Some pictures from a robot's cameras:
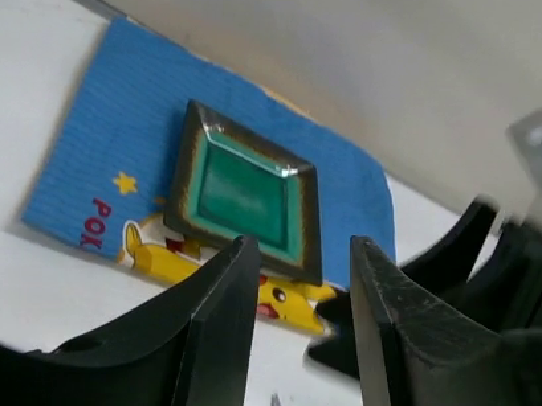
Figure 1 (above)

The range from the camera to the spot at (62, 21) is 64.5 centimetres.
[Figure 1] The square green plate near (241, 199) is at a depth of 63.6 centimetres.
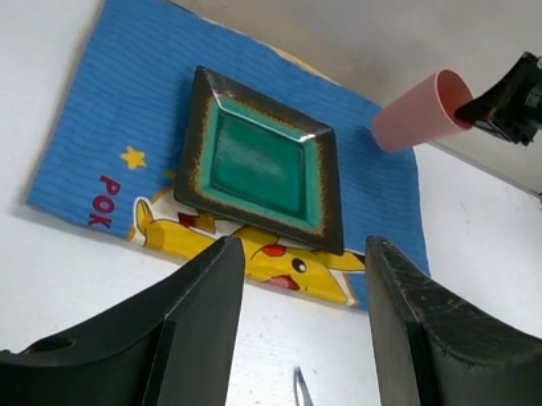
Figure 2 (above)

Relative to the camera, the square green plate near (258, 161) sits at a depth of 61.7 centimetres.
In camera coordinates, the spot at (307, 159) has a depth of 66.3 centimetres.
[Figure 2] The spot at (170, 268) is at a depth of 49.3 centimetres.
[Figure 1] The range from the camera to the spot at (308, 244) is 65.1 centimetres.
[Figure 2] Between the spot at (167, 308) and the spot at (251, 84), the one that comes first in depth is the spot at (167, 308).
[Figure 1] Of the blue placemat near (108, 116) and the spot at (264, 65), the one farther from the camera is the spot at (264, 65).
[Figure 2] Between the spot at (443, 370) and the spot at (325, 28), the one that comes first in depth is the spot at (443, 370).
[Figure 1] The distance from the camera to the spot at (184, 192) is 57.8 centimetres.
